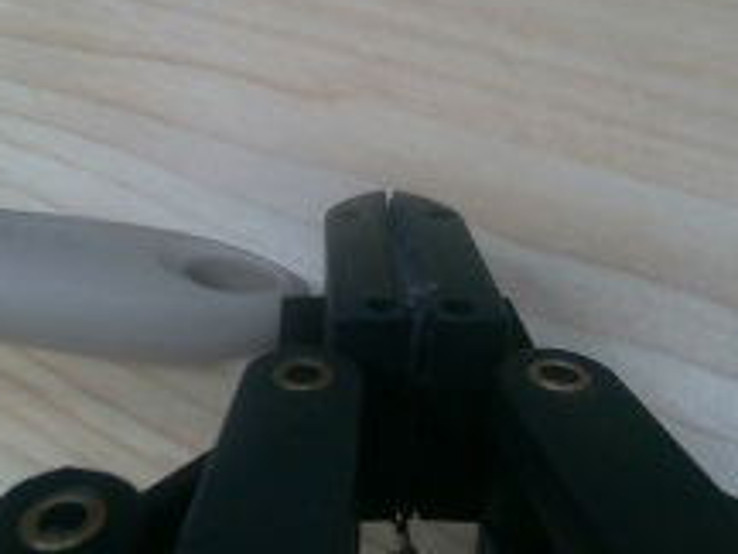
(1) Tell which is farther away: the spot at (49, 408) or the spot at (117, 76).
Solution: The spot at (117, 76) is the more distant one.
(2) Tell which is farther away: the spot at (650, 1) or the spot at (387, 436).
Solution: The spot at (650, 1) is the more distant one.
(3) Tell which is farther away: the spot at (462, 117) or the spot at (585, 412).
Solution: The spot at (462, 117) is the more distant one.
(4) Length of the straight line joining the spot at (585, 412) and the spot at (49, 408)?
Solution: About 85 mm, straight-line.
(5) Taking 60 mm as the threshold, is the spot at (100, 466) beyond it from the camera?
Solution: yes
(6) So how far is the spot at (650, 1) from the spot at (100, 466)?
Solution: Straight line: 136 mm.
(7) What is the distance between the spot at (462, 117) and the spot at (387, 436), measured point to point?
Solution: Roughly 77 mm in a straight line.
